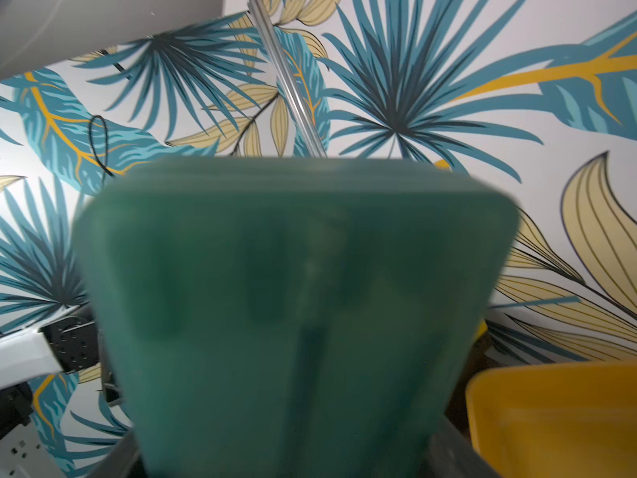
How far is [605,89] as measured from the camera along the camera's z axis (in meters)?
0.321

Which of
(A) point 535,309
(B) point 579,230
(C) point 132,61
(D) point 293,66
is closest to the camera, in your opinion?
(B) point 579,230

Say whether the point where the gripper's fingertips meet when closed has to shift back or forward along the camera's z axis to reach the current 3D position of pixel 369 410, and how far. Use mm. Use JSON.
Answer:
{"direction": "back", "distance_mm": 36}

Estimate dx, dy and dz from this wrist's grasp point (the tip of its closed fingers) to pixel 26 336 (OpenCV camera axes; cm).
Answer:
(-31.4, 5.2, 16.8)

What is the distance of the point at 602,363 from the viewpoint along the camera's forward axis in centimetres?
41.4

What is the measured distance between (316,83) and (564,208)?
22.40 inches

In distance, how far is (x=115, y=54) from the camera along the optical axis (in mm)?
600

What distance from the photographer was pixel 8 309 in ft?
1.774

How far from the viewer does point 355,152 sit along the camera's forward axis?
0.705 metres

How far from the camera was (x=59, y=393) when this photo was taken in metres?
0.583

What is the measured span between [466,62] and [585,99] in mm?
147

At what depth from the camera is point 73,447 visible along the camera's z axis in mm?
601

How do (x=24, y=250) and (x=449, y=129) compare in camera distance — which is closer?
(x=449, y=129)

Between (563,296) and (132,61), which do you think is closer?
(563,296)

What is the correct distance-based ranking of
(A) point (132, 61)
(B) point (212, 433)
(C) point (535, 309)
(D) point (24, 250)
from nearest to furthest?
(B) point (212, 433)
(C) point (535, 309)
(D) point (24, 250)
(A) point (132, 61)

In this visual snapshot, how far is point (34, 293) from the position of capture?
55.9 centimetres

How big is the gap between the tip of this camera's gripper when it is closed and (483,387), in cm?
47.8

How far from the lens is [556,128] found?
36.7cm

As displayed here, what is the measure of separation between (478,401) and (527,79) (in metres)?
0.428

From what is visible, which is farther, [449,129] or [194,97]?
[194,97]

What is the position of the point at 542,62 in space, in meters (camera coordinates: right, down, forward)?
(0.264, -0.196, 0.349)

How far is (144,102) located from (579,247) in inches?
35.03

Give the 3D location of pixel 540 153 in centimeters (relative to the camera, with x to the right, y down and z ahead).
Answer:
(29.3, -10.7, 39.4)

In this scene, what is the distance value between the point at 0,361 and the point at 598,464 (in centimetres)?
72.9

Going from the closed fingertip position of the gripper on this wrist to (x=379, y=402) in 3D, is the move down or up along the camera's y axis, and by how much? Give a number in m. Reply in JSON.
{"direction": "up", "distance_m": 0.017}

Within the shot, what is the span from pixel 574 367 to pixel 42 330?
0.680m

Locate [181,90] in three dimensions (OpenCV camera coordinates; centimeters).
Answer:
(-36.4, -36.6, 66.5)
